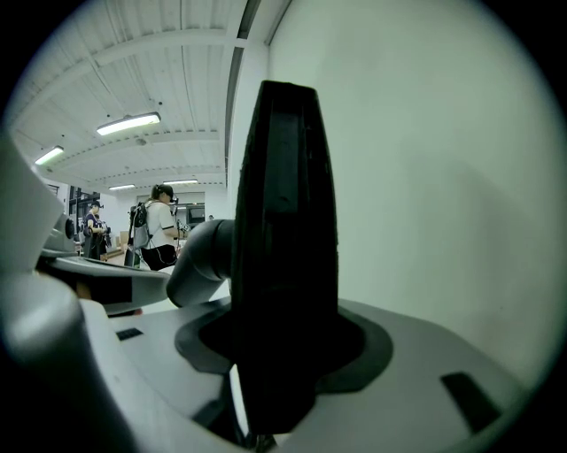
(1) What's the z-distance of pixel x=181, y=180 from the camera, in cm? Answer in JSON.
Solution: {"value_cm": 364.0}
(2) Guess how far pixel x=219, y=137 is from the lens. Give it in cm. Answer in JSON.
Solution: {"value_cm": 220.8}
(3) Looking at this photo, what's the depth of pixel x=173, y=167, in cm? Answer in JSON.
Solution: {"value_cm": 319.1}
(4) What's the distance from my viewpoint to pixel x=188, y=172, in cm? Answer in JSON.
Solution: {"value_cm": 347.3}
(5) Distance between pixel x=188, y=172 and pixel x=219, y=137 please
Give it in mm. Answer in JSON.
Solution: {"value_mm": 2123}
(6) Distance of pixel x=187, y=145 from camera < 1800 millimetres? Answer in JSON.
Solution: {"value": false}
